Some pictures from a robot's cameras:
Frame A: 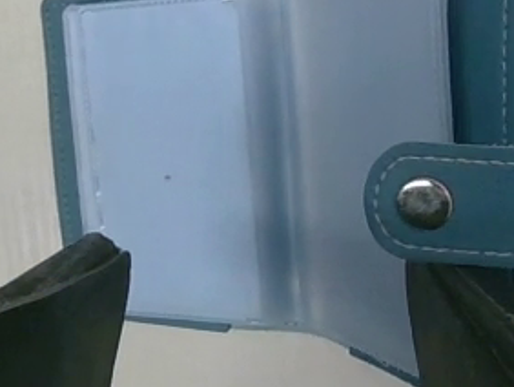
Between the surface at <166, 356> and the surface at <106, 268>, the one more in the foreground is the surface at <106, 268>.
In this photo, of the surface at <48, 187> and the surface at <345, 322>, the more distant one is the surface at <48, 187>.
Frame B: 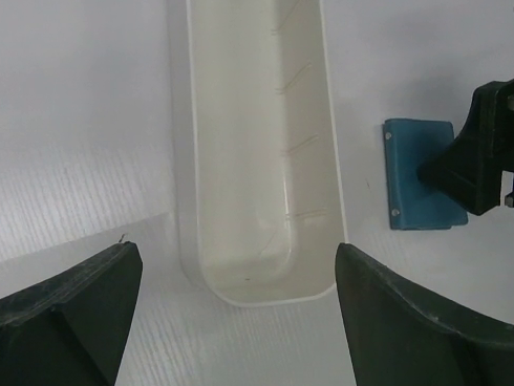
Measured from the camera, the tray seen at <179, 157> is 31 cm away.
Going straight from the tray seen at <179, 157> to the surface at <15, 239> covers 13 cm.
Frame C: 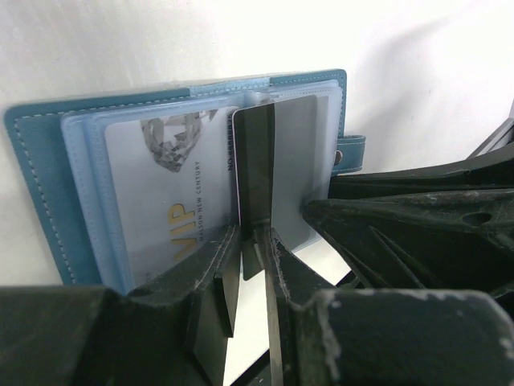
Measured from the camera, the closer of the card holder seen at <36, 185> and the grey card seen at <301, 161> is the card holder.
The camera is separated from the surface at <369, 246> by 16 cm.
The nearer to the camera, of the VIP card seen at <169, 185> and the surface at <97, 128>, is the surface at <97, 128>.
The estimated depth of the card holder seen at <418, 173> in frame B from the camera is 38 cm.
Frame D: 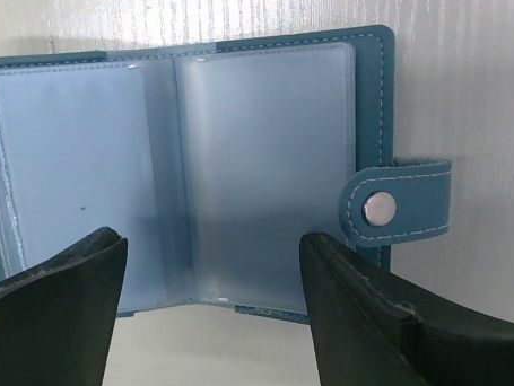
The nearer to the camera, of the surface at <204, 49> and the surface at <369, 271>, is the surface at <369, 271>.
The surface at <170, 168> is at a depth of 16 cm.
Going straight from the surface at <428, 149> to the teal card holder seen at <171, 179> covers 9 cm.
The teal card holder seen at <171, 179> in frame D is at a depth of 16 cm.
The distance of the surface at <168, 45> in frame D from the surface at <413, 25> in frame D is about 8 cm.
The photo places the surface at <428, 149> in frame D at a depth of 16 cm.
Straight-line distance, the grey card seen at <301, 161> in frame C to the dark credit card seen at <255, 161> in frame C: 3 cm.
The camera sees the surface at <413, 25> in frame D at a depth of 15 cm.
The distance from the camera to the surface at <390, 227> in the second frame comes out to 39 cm.
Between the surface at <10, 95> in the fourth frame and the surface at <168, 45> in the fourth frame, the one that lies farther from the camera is the surface at <168, 45> in the fourth frame.
